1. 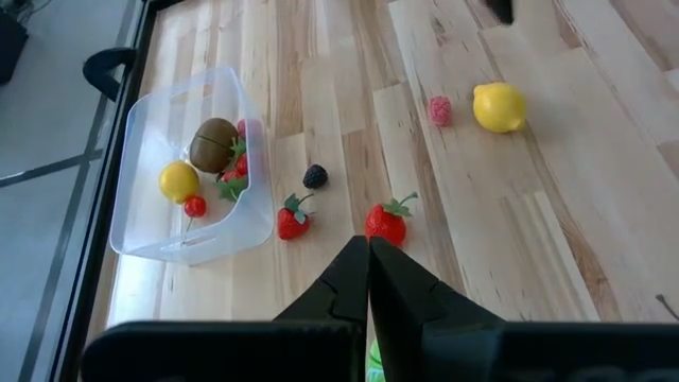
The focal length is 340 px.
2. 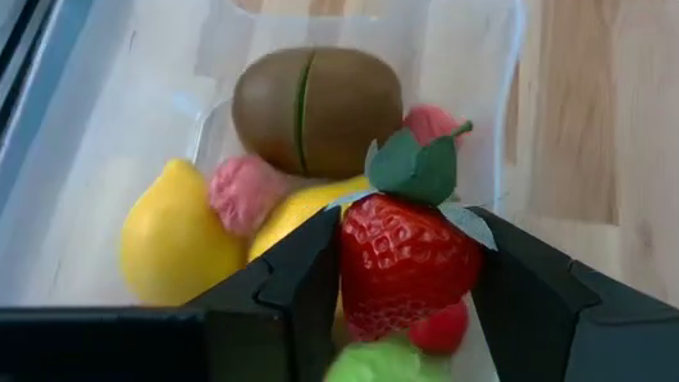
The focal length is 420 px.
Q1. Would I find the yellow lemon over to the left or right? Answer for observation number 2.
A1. Left.

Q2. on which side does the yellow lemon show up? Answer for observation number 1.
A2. Left.

